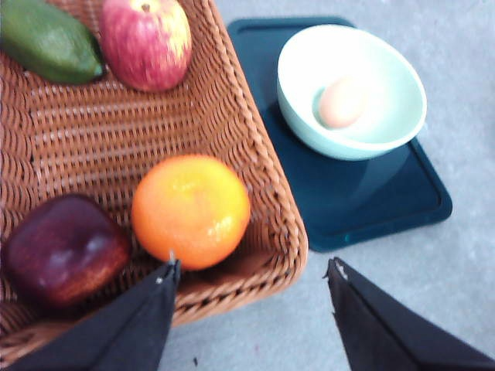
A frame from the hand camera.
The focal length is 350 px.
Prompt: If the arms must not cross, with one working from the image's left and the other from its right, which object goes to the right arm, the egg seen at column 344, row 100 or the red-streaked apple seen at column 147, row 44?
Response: The egg.

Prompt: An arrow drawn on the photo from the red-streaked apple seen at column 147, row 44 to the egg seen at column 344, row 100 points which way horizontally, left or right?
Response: Right.

